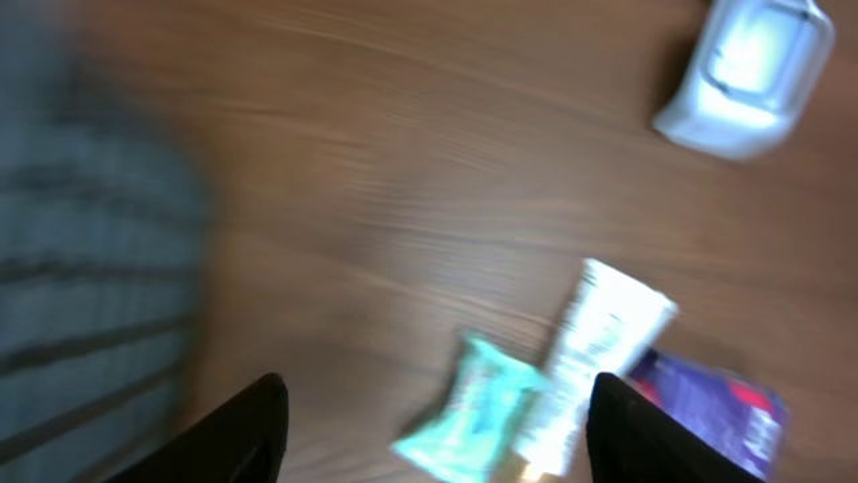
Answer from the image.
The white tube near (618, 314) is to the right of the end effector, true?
Yep.
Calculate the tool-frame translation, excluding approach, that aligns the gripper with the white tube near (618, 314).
Right by 17.1 cm and down by 15.9 cm.
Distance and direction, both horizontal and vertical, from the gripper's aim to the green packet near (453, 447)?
Right by 2.0 cm and down by 24.1 cm.
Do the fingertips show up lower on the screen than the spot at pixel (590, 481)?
Nope.
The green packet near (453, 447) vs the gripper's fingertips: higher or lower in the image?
Lower.
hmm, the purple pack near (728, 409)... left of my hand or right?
Right.
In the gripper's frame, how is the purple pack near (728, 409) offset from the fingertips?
Right by 25.0 cm, down by 21.2 cm and forward by 19.3 cm.
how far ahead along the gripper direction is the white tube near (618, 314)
25.6 cm.
